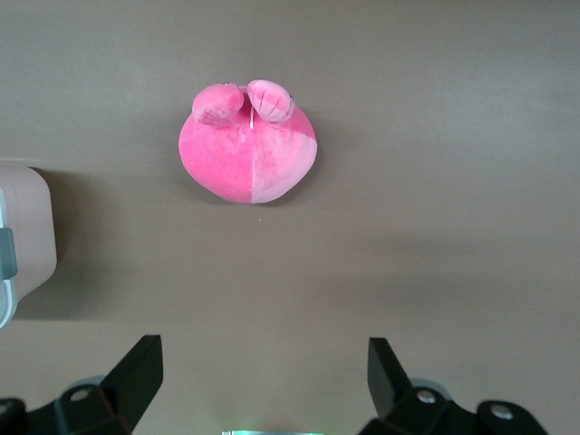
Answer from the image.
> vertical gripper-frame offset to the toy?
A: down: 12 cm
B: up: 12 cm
B
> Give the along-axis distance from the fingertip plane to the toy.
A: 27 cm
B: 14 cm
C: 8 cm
A
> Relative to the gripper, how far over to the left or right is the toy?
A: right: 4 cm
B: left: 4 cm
B
